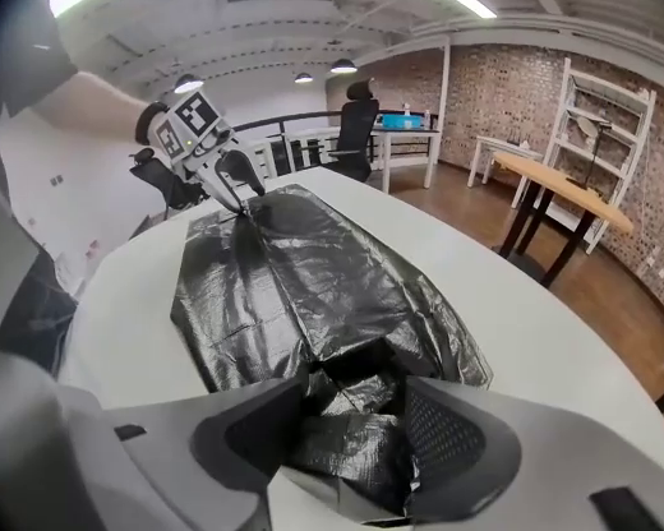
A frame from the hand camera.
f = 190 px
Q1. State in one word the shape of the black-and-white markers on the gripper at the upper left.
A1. Square

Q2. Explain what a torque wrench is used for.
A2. It tightens a bolt or nut to a specific torque.

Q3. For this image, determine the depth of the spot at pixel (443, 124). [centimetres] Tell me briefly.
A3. I'd say 289.7 centimeters.

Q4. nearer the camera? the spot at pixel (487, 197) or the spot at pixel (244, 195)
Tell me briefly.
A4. the spot at pixel (244, 195)

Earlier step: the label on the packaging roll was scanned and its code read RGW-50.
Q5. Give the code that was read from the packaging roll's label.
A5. RGW-50

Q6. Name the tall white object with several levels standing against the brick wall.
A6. A shelving unit

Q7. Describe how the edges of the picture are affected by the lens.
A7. Curved by wide-angle distortion

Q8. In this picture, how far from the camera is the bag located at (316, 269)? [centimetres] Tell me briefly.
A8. Maybe 15.0 centimeters.

